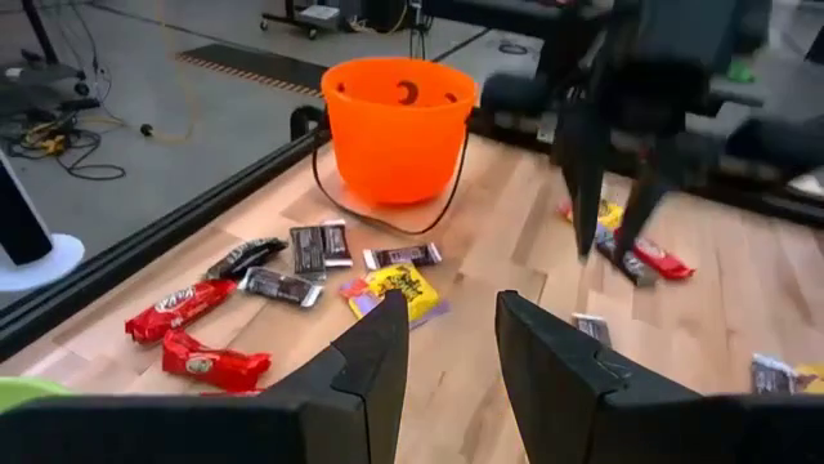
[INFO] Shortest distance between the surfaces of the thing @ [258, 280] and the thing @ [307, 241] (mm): 12
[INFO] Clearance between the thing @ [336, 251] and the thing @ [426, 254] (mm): 13
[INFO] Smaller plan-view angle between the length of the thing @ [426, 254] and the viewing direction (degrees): 74
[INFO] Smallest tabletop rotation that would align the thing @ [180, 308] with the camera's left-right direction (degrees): 52
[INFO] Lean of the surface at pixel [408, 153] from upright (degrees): 8
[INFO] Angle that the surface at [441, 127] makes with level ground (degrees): 82
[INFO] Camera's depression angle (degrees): 39
